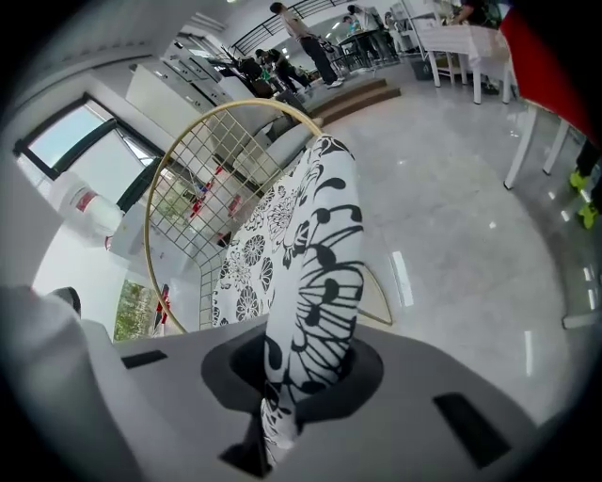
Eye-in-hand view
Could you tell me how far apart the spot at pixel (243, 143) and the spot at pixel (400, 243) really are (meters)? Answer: Roughly 0.976 meters.
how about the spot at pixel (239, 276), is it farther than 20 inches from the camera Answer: No.
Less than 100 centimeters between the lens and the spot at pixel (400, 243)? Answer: Yes.
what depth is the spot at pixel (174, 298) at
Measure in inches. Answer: Roughly 23.7 inches.
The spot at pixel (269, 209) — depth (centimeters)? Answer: Roughly 25.0 centimeters.
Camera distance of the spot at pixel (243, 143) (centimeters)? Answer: Roughly 70.4 centimeters.
